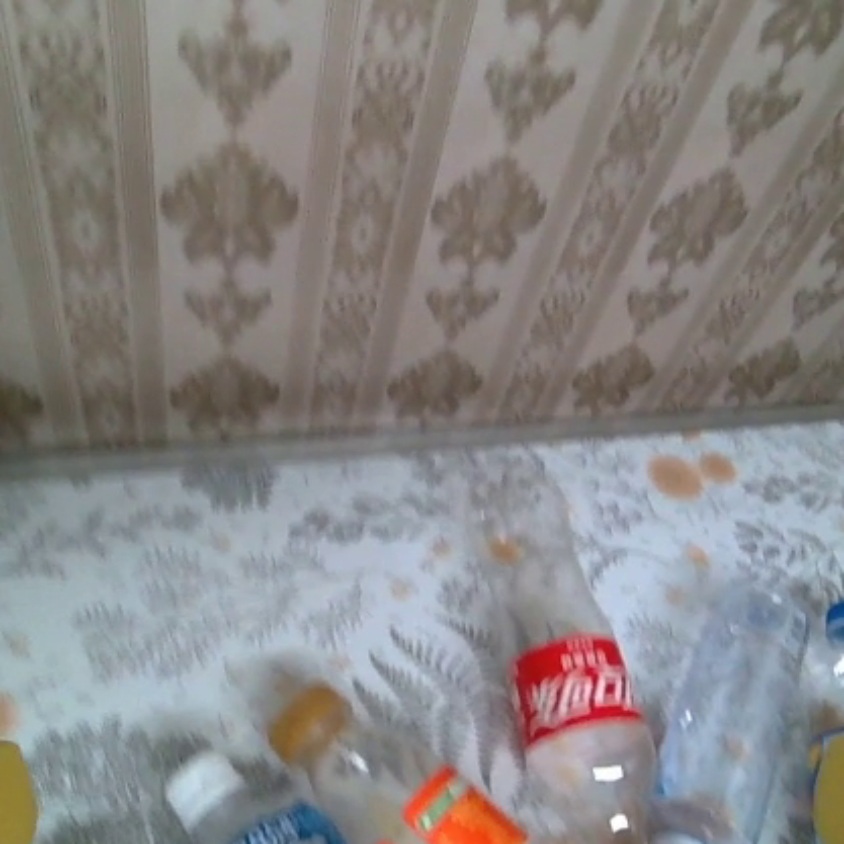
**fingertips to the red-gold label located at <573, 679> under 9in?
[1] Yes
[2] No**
[2]

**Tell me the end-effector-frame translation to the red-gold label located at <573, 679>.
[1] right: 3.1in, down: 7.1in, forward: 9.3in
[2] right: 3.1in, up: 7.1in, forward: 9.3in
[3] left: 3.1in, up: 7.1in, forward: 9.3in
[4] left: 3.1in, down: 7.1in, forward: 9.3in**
[1]

